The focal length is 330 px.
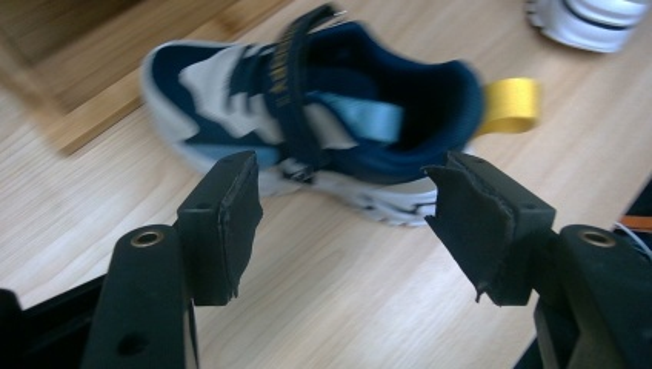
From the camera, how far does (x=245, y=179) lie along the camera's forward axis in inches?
3.65

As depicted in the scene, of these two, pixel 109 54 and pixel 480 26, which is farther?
pixel 480 26

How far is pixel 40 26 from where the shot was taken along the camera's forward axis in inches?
10.04

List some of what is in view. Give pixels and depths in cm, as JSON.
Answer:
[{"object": "navy strap", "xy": [297, 79], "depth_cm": 15.6}, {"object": "shoe", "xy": [308, 116], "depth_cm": 15.9}]

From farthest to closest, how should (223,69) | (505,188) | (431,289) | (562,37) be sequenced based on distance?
(562,37), (431,289), (223,69), (505,188)

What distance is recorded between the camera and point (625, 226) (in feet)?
0.897

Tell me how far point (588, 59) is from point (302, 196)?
0.276 meters

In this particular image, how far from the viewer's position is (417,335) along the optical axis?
210 millimetres

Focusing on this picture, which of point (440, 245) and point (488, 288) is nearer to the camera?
point (488, 288)

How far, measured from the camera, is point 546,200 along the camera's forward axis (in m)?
0.243

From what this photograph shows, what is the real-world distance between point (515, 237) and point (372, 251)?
0.153 meters

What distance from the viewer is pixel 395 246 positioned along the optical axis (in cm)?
22.6

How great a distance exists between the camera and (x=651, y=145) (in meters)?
0.264

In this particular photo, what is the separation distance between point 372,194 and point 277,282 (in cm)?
8.3

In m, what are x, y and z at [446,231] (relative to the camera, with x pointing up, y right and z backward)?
(-0.014, 0.037, -0.104)

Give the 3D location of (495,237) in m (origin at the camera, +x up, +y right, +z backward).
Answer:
(-0.013, 0.041, -0.080)

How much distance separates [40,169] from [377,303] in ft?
0.802

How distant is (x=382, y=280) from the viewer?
219 millimetres
